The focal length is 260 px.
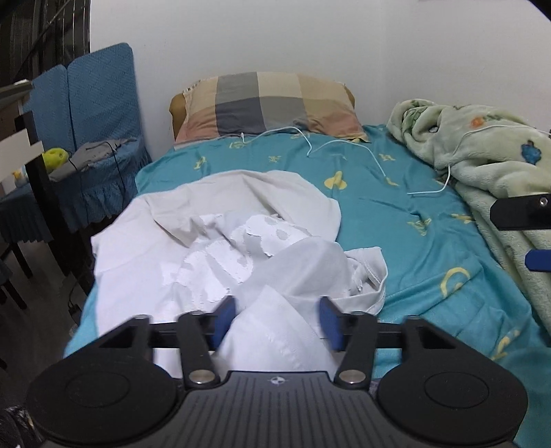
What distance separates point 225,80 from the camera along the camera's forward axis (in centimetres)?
90.4

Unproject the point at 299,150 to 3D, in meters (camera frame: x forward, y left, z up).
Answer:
(0.690, -0.059, 0.252)

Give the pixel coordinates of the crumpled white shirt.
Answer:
(220,241)

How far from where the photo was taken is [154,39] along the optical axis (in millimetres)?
837

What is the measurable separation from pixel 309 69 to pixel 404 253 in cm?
114.9

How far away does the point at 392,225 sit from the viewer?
391 millimetres

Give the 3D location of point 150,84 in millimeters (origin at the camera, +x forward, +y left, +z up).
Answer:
(972, 617, 756)

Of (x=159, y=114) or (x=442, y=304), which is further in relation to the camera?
(x=159, y=114)

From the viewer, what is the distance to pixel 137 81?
0.943 m

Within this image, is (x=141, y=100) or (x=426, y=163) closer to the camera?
(x=426, y=163)

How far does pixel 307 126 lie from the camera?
34.65 inches

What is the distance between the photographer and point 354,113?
0.965 metres

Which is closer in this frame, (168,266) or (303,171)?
(168,266)

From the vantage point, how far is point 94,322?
248mm

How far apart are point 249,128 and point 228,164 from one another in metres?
0.325

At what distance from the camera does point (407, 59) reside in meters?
0.944

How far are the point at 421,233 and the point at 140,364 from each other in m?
0.425

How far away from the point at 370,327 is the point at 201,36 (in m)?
1.333
